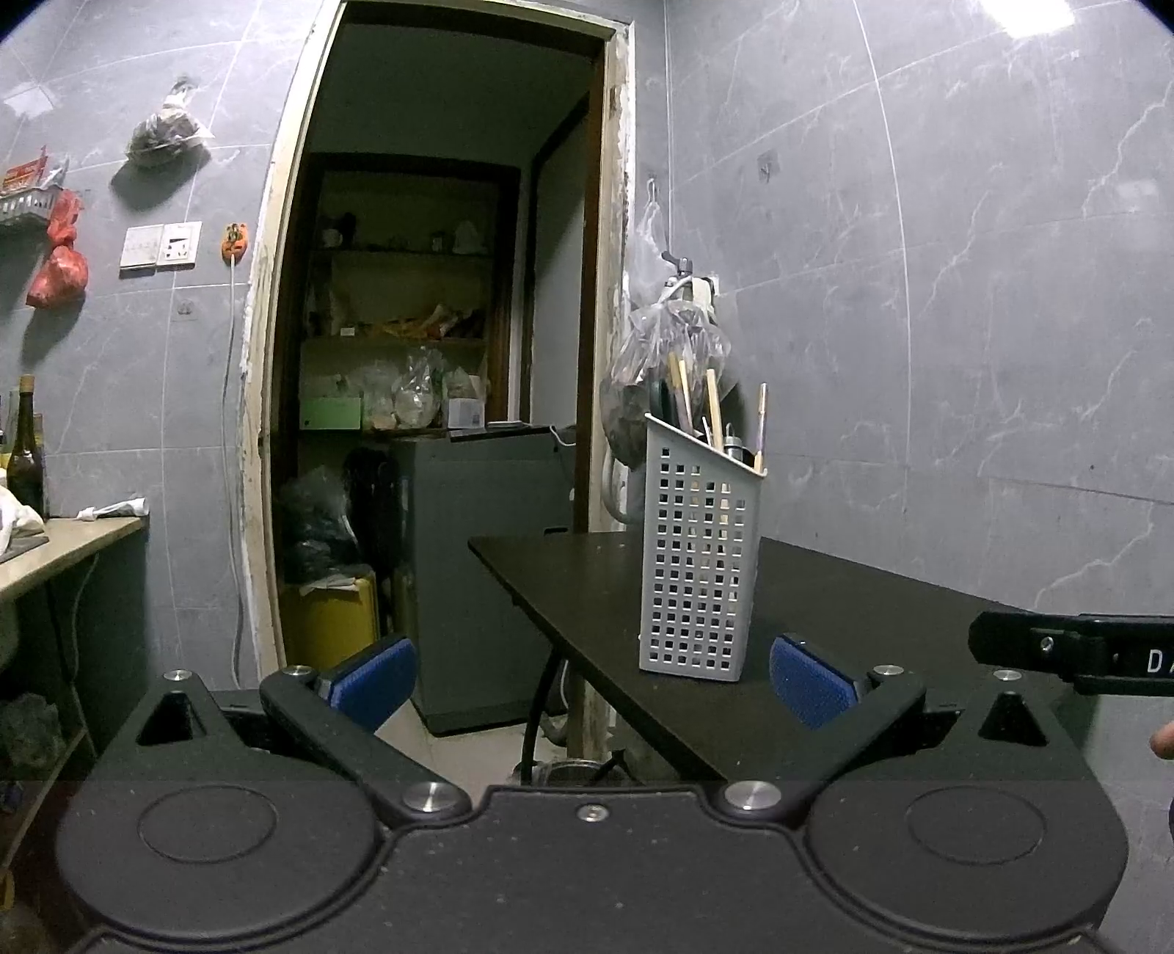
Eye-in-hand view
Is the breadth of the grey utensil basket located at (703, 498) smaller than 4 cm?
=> nope
